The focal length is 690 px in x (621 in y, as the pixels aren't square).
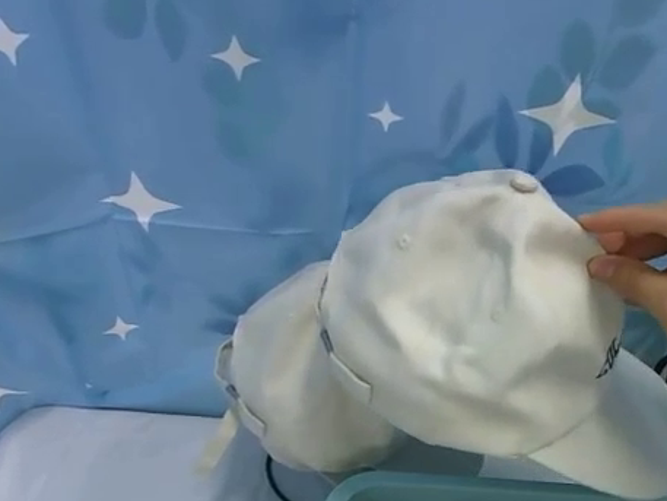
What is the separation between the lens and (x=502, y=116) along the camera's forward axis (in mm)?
486

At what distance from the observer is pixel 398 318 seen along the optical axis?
13.89 inches

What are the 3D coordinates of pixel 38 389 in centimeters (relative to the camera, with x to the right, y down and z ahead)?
(-29.4, 15.7, 71.9)

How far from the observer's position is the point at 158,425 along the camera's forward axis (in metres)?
0.721

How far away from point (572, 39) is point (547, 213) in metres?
0.167

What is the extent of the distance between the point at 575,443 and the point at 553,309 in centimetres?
9.6

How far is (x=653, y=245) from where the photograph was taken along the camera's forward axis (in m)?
0.359

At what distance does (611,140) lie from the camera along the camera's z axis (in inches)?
19.04

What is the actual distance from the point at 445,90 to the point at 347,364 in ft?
0.766

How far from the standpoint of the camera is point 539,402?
0.343 m

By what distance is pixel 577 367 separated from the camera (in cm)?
36.0

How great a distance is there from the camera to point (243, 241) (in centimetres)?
62.0

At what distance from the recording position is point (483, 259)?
346mm

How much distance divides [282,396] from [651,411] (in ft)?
0.831

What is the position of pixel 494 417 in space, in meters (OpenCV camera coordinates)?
(0.081, 0.094, 0.332)

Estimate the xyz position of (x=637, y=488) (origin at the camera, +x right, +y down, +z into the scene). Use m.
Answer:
(0.171, 0.148, 0.355)
